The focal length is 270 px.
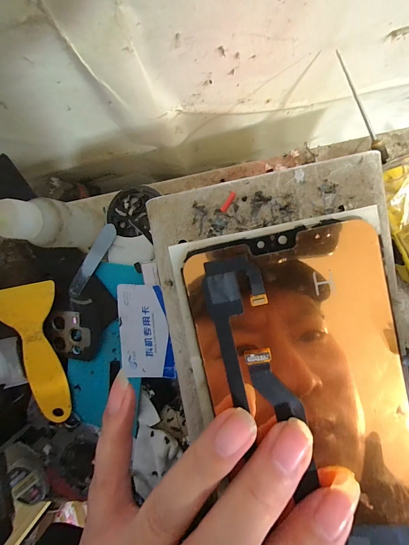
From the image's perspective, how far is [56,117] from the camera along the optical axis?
226mm

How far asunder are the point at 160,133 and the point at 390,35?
19.1 cm

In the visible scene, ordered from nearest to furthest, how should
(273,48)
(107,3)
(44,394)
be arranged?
(107,3) < (273,48) < (44,394)

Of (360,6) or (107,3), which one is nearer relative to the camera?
(107,3)

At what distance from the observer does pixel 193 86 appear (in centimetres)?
21.4

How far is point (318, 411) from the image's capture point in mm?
205

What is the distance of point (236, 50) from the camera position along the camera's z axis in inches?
7.22

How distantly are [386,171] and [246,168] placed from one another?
0.100 m

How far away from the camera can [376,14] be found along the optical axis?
0.556ft

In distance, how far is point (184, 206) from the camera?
0.162 metres

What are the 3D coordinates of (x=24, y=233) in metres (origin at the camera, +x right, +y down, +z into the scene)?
(-0.117, -0.026, 0.175)

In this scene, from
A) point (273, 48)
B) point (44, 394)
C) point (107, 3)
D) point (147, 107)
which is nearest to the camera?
point (107, 3)

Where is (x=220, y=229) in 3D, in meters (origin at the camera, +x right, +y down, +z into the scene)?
(0.009, -0.026, 0.159)

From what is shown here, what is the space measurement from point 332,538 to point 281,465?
0.031 meters

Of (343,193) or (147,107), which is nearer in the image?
(343,193)

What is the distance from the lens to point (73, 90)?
0.198m

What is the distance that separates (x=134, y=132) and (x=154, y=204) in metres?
0.136

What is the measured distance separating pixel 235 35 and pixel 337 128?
0.215m

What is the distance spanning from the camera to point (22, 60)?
0.166 meters

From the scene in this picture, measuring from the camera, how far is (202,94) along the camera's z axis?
0.225 meters

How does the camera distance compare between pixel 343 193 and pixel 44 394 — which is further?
pixel 44 394

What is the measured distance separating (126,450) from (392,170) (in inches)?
9.01

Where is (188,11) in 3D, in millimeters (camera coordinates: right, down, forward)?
(-9, -144, 148)
